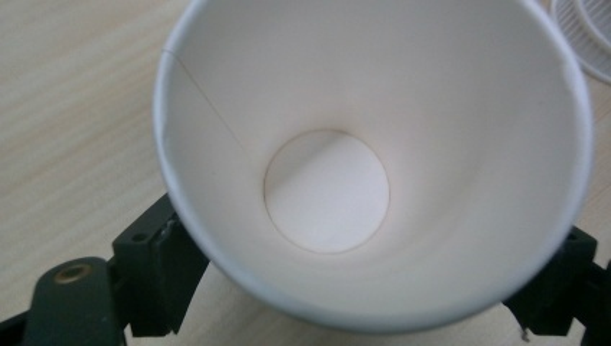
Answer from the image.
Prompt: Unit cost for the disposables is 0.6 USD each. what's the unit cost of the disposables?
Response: It's 0.6 USD each.

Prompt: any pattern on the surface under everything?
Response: Yes, it has a light wood grain with faint streaks.

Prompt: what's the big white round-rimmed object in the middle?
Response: a paper cup

Prompt: At what distance from the camera does the spot at (532, 313) appear (meters)? No need to be exact. Reply in plain English.
Response: Judging by eye, the spot at (532, 313) is 0.07 m from the camera.

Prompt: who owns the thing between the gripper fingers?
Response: can't tell from the photo

Prompt: Find the distance between the spot at (460, 185) and the cup at pixel (360, 165). Use meters. No need to be exact. Reply in plain English.
Response: distance from the spot at (460, 185) to the cup at pixel (360, 165) is roughly 0.07 m

Prompt: What's the range from the camera to the spot at (224, 264) (meters)? No need to be exact. Reply in plain English.
Response: Along the camera's viewing axis, the spot at (224, 264) is 0.05 m out.

Prompt: Is the cup at pixel (360, 165) less than 0.3 m out from the lens? Return a boolean.
Response: true

